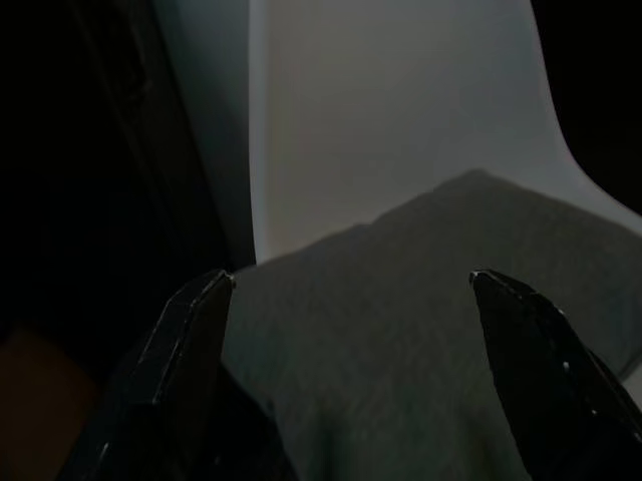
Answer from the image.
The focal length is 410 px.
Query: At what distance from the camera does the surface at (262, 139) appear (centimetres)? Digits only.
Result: 39.5
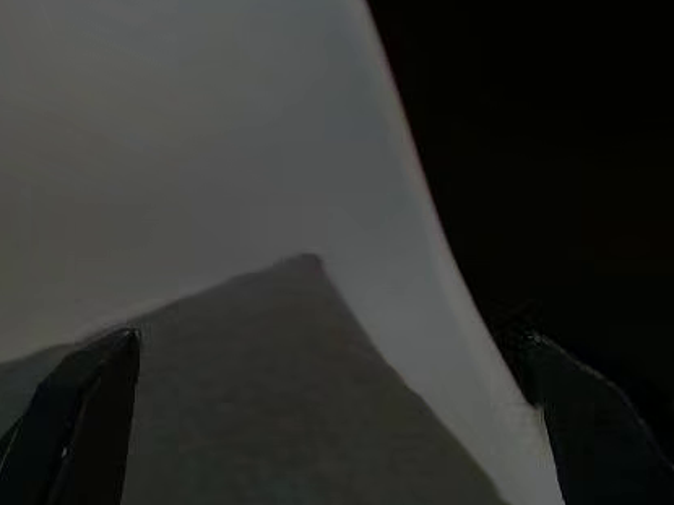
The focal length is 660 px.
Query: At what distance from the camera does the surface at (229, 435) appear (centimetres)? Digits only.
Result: 38.5
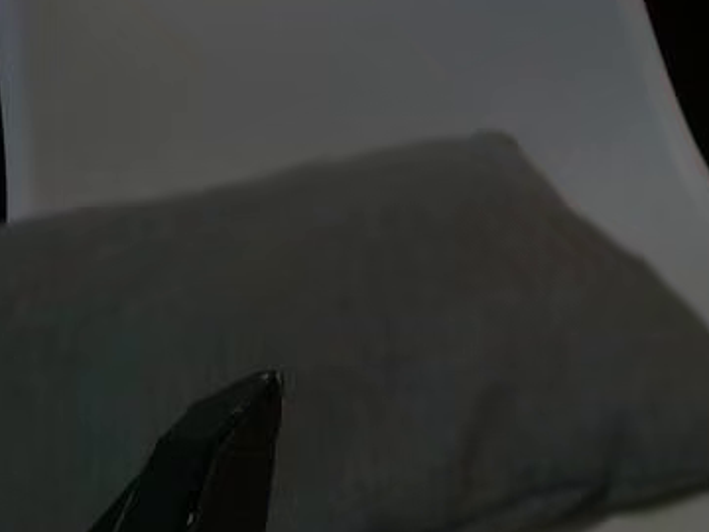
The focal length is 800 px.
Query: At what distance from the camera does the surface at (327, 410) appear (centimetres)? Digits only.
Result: 29.1
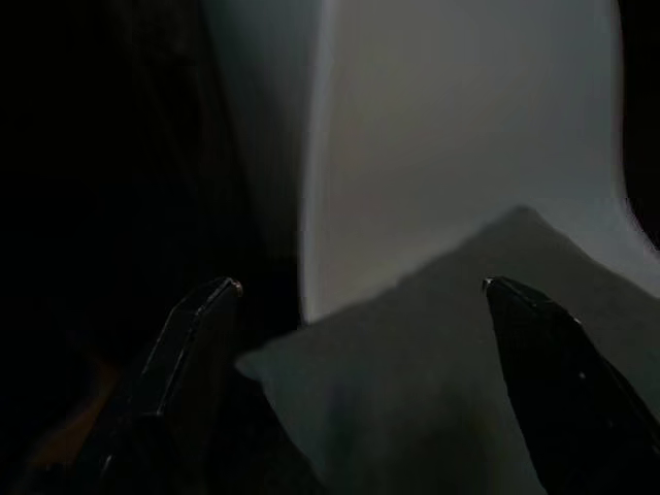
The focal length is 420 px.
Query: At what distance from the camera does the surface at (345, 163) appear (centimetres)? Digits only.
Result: 40.5
